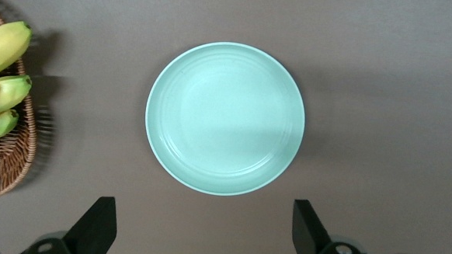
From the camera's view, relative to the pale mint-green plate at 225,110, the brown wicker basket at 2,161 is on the left.
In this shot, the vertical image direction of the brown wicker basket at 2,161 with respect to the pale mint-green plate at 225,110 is down.
